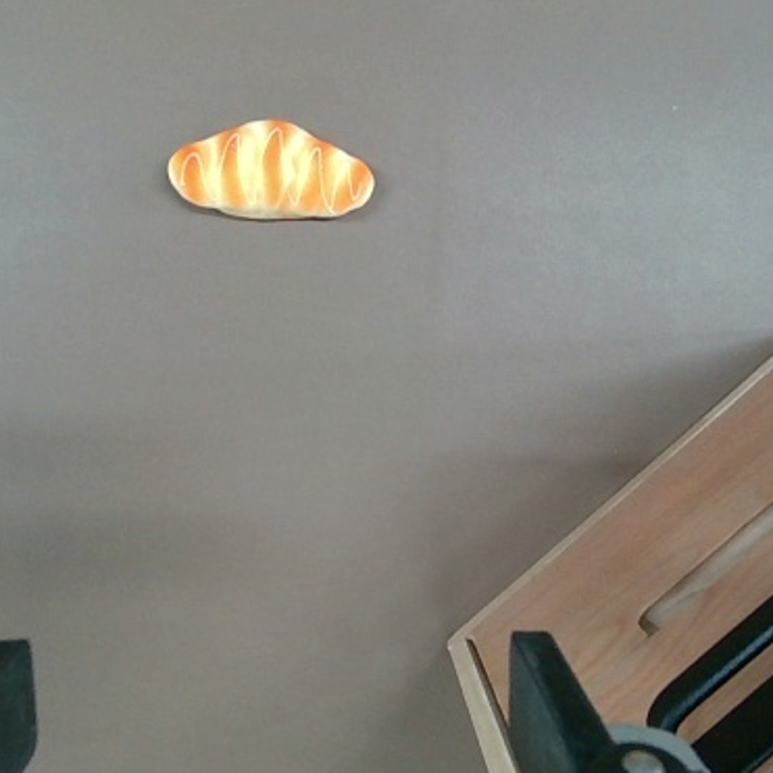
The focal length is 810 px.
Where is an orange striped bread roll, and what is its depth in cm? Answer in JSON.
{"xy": [273, 171], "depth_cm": 54.1}
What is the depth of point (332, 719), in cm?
57.4
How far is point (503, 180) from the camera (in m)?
0.558
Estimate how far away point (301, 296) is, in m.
0.563
